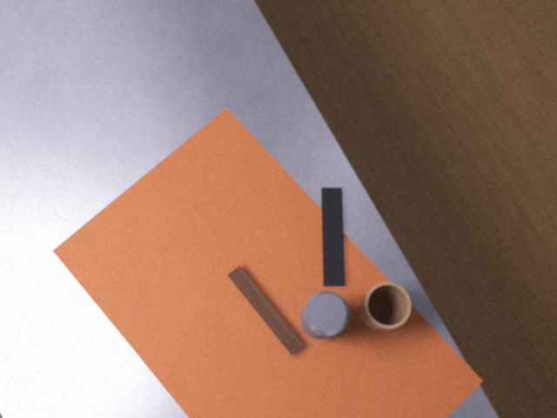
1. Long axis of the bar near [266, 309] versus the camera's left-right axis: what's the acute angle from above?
51°
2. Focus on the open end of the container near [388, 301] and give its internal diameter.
5.0 centimetres
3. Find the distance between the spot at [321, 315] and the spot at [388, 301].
17.0 centimetres
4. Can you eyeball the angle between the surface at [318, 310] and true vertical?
90°
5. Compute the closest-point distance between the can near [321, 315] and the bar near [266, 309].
1.3 centimetres
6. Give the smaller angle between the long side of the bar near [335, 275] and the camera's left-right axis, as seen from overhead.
90°
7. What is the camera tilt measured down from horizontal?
76°
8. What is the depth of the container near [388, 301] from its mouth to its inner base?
8.3 centimetres
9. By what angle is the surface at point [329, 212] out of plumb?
90°
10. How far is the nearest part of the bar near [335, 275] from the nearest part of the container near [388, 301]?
2.9 centimetres
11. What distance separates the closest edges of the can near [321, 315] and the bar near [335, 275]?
2.0 centimetres
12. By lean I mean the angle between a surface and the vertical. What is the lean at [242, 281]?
90°
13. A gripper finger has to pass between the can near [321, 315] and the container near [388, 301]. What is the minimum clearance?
2.6 centimetres
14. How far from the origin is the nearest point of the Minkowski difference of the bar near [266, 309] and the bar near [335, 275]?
7.4 centimetres
